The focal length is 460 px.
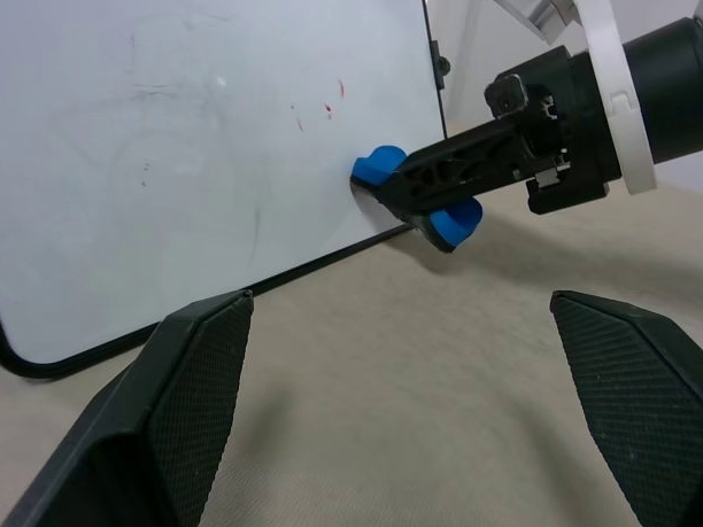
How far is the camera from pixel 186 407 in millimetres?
68

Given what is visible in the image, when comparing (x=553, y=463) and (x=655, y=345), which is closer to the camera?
(x=655, y=345)

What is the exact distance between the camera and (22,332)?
0.422 ft

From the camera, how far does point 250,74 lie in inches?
6.99

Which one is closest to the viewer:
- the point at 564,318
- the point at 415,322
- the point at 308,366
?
the point at 564,318

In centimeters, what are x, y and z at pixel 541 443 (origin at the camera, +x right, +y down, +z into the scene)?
(5.5, 5.2, 12.9)

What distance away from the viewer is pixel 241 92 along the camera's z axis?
0.573ft

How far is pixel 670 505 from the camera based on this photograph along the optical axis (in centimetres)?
6.4

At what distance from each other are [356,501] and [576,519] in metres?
0.053

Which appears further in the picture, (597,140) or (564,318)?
(597,140)

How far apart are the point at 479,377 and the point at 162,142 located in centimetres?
13.4

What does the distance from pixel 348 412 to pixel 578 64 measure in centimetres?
14.1

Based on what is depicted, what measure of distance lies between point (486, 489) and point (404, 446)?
0.023 meters

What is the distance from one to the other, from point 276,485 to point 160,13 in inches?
6.03

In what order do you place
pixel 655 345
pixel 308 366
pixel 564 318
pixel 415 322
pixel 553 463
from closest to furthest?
pixel 655 345, pixel 564 318, pixel 553 463, pixel 308 366, pixel 415 322

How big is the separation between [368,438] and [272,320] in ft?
0.199

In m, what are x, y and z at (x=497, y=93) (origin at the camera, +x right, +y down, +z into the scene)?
(0.052, -0.061, 0.162)

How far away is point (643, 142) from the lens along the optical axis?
5.83 inches

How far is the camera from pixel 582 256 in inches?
9.79

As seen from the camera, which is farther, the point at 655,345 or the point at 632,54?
the point at 632,54

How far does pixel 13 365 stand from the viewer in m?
0.128

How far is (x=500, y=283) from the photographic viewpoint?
0.210m

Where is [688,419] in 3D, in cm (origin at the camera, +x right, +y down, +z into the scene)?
(4.6, 2.1, 6.1)
